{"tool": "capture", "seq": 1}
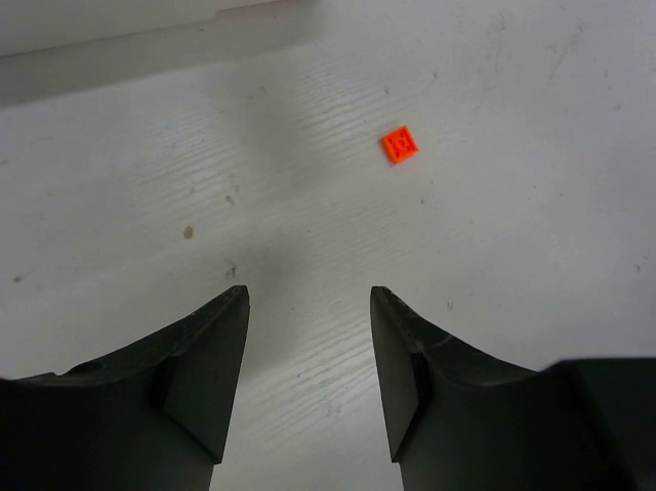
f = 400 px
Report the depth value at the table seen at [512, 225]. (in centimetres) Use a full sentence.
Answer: Along the camera's viewing axis, the table seen at [512, 225] is 23.9 centimeters out.
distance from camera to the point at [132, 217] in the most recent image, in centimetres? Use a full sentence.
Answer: The depth at the point at [132, 217] in the most recent image is 17.8 centimeters.
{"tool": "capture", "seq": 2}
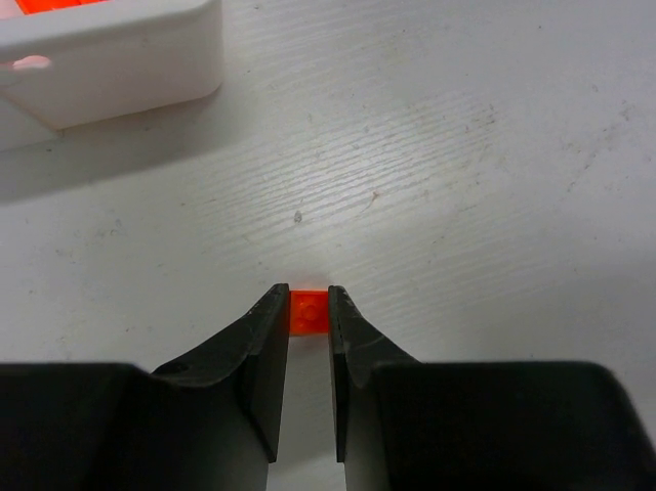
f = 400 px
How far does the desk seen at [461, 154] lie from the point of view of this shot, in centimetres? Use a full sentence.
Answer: The desk seen at [461, 154] is at a depth of 16.8 centimeters.
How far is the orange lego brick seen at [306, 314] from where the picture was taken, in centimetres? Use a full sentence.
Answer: The camera sees the orange lego brick seen at [306, 314] at a depth of 14.9 centimeters.
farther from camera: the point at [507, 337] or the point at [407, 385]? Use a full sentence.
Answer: In terms of distance to the camera, between the point at [507, 337] and the point at [407, 385] the larger belongs to the point at [507, 337].
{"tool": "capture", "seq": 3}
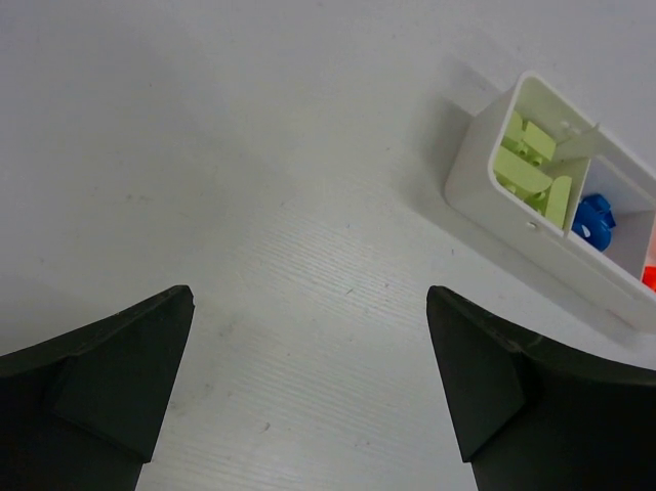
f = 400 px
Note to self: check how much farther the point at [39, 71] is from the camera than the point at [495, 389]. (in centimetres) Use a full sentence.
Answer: The offset in depth of the point at [39, 71] relative to the point at [495, 389] is 12.6 centimeters.
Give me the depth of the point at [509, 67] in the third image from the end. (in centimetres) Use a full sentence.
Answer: The depth at the point at [509, 67] in the third image from the end is 24.4 centimeters.
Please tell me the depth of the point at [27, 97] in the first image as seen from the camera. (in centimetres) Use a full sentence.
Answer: The picture puts the point at [27, 97] in the first image at a depth of 16.8 centimeters.
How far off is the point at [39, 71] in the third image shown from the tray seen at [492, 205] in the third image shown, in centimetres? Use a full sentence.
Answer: The segment joining the tray seen at [492, 205] in the third image shown and the point at [39, 71] in the third image shown has a length of 28.7 centimeters.
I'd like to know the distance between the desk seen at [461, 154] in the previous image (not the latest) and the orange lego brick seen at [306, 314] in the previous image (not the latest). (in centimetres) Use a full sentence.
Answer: The straight-line distance between the desk seen at [461, 154] in the previous image (not the latest) and the orange lego brick seen at [306, 314] in the previous image (not the latest) is 9.3 centimeters.
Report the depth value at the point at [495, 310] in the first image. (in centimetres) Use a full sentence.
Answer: The point at [495, 310] in the first image is at a depth of 23.3 centimeters.
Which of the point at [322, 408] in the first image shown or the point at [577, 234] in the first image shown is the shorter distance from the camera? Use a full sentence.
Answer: In the depth comparison of the point at [322, 408] in the first image shown and the point at [577, 234] in the first image shown, the closer one is the point at [322, 408] in the first image shown.
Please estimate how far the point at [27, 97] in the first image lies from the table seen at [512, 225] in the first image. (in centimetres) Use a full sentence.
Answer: A string stretched from the point at [27, 97] in the first image to the table seen at [512, 225] in the first image would measure 25.3 centimeters.
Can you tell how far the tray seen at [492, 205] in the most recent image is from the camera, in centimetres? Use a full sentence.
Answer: The tray seen at [492, 205] in the most recent image lies at roughly 27.5 centimeters from the camera.
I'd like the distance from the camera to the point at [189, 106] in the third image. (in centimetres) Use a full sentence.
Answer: The point at [189, 106] in the third image has a depth from the camera of 24.8 centimeters.
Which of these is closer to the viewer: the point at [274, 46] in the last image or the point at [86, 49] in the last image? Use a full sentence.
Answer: For the point at [274, 46] in the last image versus the point at [86, 49] in the last image, closer to the camera is the point at [86, 49] in the last image.
